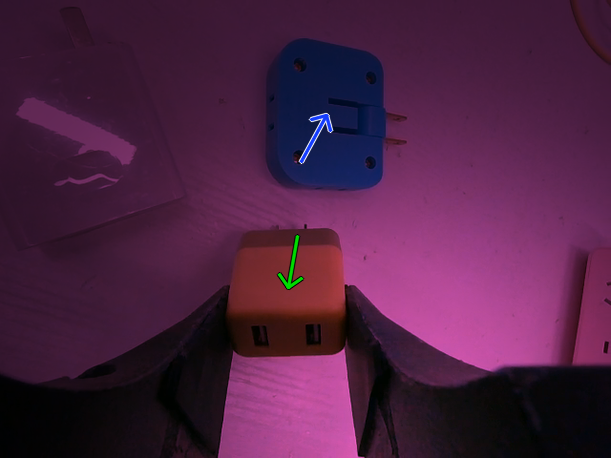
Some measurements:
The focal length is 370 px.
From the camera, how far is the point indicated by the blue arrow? The point indicated by the blue arrow sits about 16.4 centimeters away.
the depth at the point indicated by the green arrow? Approximately 12.7 centimeters.
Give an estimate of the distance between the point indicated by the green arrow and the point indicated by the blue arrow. Around 8.1 centimeters, point to point.
